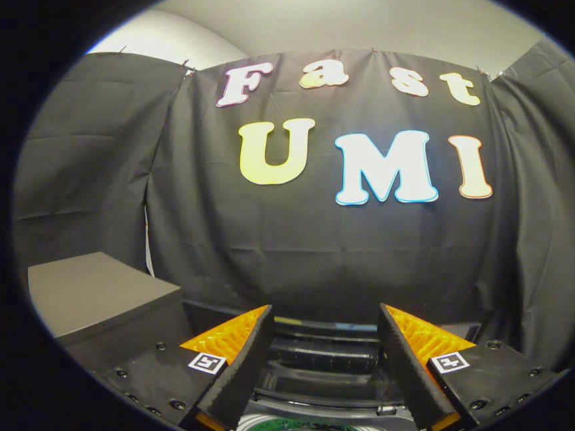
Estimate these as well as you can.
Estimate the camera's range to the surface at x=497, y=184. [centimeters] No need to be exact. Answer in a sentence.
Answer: The estimated depth of the surface at x=497, y=184 from the camera is 54 centimeters.
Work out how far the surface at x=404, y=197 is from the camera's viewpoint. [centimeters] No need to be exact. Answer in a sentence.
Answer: The distance between the lens and the surface at x=404, y=197 is 65 centimeters.
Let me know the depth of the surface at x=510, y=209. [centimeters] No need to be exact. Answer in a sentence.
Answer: The surface at x=510, y=209 appears at a camera distance of 48 centimeters.
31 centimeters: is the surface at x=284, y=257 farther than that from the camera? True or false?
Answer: True
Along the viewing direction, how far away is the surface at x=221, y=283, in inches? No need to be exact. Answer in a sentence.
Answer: The depth of the surface at x=221, y=283 is 34 inches.
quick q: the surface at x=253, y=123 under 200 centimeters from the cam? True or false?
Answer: True
